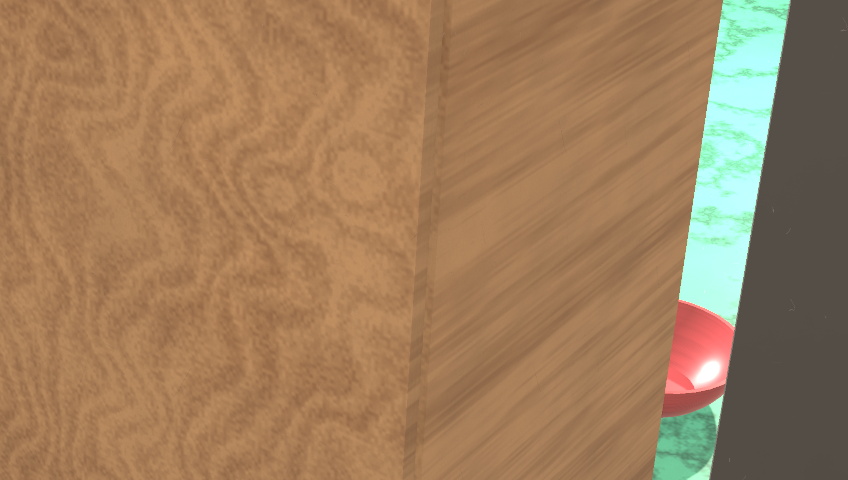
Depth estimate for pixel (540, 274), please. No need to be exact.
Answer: about 70 cm
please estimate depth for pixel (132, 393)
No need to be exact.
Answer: about 73 cm
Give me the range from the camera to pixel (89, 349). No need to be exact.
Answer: about 74 cm
